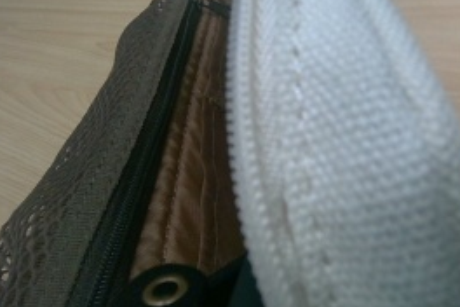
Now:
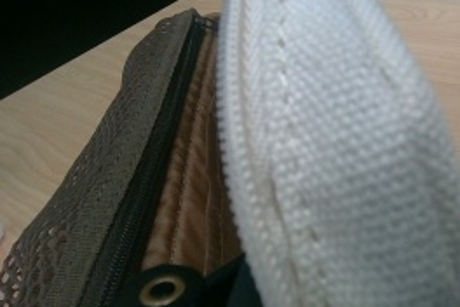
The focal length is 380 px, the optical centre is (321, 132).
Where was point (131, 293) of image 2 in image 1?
on the gripper
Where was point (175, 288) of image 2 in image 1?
on the gripper
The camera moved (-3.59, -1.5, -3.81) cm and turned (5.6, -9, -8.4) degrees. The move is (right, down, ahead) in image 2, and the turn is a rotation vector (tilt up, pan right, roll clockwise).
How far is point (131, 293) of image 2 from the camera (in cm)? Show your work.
Match in image 1: it moves with the camera, so can't triangulate
Estimated depth ≈ 6.1 cm
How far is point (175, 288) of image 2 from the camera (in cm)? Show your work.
Match in image 1: it moves with the camera, so can't triangulate
Estimated depth ≈ 6.4 cm
